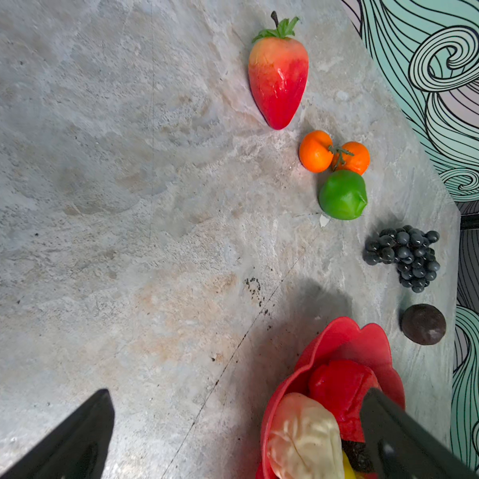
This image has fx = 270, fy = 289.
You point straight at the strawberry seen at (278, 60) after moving 4.1cm right and 11.9cm up.
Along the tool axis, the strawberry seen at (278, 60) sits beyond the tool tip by 22.3cm.
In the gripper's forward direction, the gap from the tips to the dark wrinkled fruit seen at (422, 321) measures 26.3cm.
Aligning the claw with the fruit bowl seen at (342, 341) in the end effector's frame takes 11.9cm right and 13.2cm down.
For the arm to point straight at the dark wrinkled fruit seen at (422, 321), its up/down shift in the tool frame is 20.1cm down.
